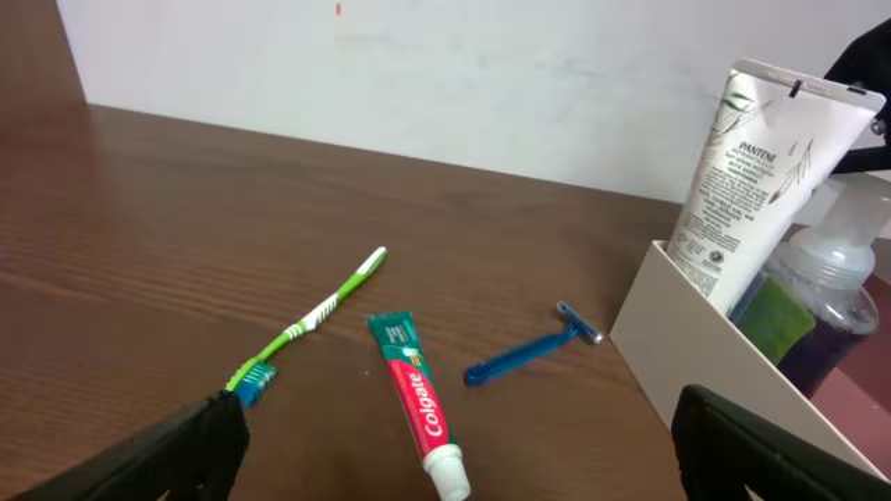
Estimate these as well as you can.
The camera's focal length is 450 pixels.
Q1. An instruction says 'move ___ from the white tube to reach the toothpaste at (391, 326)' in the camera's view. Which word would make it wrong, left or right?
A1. right

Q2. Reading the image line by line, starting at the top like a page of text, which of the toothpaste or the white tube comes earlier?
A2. the white tube

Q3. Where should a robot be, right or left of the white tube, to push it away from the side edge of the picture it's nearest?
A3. right

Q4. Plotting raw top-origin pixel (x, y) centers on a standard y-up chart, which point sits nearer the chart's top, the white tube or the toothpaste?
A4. the toothpaste

